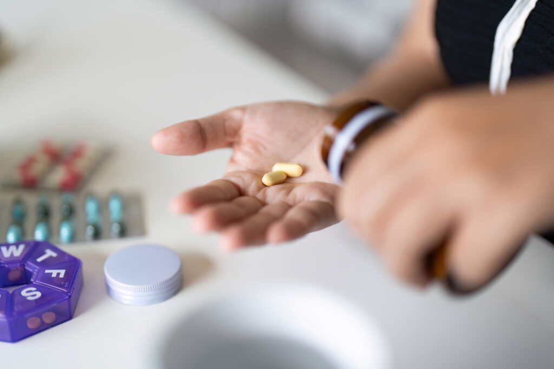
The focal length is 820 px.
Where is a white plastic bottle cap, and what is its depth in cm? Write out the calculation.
Pixel: (143, 274)
Edge pixels: (106, 278), (180, 270)
Span in the image = √((180 − 106)² + (278 − 270)²) = 74 px
True span ≈ 4.5 cm
Distance = focal length × true span ÷ span in the image = 820 × 4.5 ÷ 74 = 49.9 cm
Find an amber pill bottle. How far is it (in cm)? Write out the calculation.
Pixel: (354, 138)
Edge pixels: (341, 112), (442, 281)
Span in the image = √((442 − 341)² + (281 − 112)²) = 197 px
True span ≈ 9.5 cm
Distance = focal length × true span ÷ span in the image = 820 × 9.5 ÷ 197 = 39.5 cm
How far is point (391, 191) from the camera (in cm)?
32.7
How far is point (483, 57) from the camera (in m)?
0.603
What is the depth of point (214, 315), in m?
0.501
